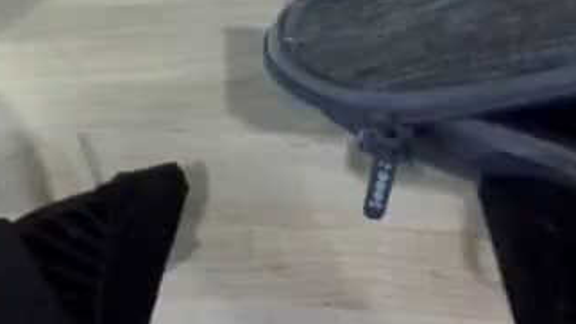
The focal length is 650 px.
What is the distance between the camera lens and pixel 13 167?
345 mm

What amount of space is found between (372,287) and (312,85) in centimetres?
14.9

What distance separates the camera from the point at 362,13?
7.90 inches

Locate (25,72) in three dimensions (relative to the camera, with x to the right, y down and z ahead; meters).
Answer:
(-0.125, -0.043, 0.319)

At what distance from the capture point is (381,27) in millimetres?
193

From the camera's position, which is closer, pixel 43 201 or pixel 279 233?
pixel 279 233

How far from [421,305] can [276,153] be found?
3.90 inches

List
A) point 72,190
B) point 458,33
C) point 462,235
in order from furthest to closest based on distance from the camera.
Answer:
point 72,190
point 462,235
point 458,33

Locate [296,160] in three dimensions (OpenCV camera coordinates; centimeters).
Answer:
(0.4, -0.1, 29.5)

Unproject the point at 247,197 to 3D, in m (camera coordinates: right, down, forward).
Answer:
(-0.019, 0.017, 0.311)

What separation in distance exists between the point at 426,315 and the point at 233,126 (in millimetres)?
127

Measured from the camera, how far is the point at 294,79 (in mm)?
197

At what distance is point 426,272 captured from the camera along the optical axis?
29.9cm

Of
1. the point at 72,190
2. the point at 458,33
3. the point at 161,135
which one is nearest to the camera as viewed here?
the point at 458,33

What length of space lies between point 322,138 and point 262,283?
87mm

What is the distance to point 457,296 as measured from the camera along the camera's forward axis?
299mm

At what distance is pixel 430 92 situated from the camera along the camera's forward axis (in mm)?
173

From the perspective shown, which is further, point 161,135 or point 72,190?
point 72,190

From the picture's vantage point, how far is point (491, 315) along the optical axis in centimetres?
29.9

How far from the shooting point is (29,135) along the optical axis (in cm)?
33.4

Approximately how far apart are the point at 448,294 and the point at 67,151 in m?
0.20

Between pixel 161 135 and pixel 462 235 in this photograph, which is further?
pixel 161 135

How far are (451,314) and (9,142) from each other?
0.767 ft
